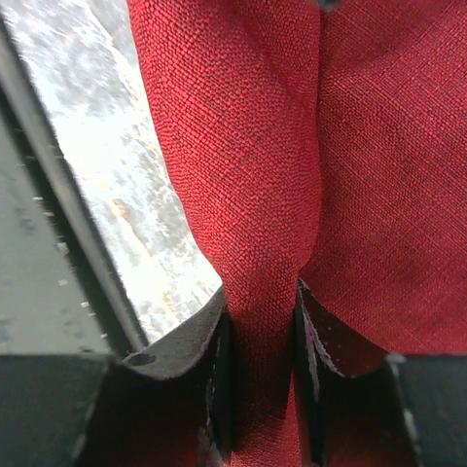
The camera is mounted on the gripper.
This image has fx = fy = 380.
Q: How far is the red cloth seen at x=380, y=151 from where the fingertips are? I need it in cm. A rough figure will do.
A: 7
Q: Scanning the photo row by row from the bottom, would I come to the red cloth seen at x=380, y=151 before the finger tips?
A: no
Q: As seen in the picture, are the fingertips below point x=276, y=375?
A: no
